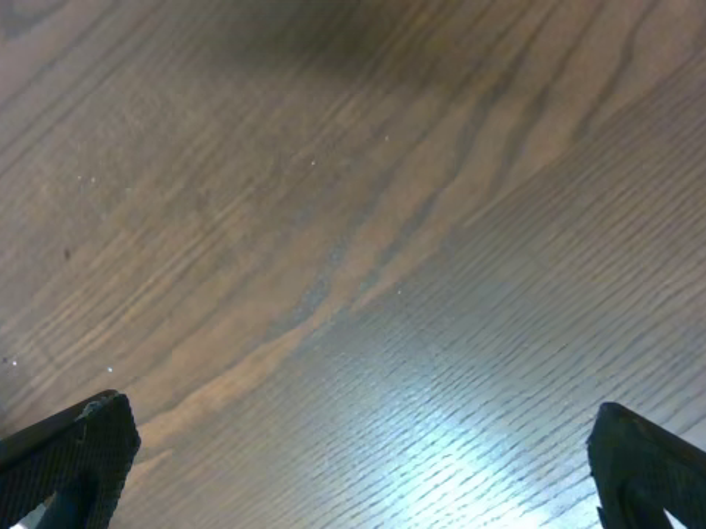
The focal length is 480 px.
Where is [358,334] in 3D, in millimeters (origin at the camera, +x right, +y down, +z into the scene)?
(3, 37, 257)

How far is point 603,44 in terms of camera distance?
0.724 feet

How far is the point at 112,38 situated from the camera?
0.874 ft

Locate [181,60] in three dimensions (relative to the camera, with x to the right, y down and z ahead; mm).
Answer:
(-94, -112, 260)

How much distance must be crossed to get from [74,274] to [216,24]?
0.550 feet

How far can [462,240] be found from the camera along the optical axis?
242 mm

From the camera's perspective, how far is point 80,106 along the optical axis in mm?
274

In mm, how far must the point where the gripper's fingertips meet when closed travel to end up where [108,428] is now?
47

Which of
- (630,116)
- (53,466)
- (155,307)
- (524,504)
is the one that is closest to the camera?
(53,466)

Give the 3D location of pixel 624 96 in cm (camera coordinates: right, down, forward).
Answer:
(12.8, -7.9, 22.1)

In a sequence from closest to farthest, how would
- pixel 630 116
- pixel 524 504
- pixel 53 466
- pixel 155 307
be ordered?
1. pixel 53 466
2. pixel 630 116
3. pixel 524 504
4. pixel 155 307

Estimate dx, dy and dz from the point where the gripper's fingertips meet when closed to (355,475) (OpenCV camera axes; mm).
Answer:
(1, 83, 171)

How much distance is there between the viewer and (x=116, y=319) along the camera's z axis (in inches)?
11.16

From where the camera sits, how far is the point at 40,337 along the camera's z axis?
295 mm

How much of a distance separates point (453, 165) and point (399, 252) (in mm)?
52

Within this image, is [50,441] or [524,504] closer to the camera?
[50,441]

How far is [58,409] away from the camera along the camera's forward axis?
298 millimetres

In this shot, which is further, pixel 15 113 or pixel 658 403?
pixel 15 113

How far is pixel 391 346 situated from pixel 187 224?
0.435 ft

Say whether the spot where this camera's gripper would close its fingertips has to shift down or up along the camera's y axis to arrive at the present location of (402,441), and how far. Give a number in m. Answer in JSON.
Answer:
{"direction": "down", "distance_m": 0.062}

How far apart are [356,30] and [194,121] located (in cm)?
10.0

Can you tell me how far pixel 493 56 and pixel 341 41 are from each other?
3.00 inches

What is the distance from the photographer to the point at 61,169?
0.921 ft

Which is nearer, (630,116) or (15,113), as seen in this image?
(630,116)

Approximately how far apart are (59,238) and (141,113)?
9.2 cm

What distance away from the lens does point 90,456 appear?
0.084 meters

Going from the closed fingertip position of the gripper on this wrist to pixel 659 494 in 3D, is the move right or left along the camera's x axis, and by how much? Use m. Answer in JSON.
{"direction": "right", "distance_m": 0.047}
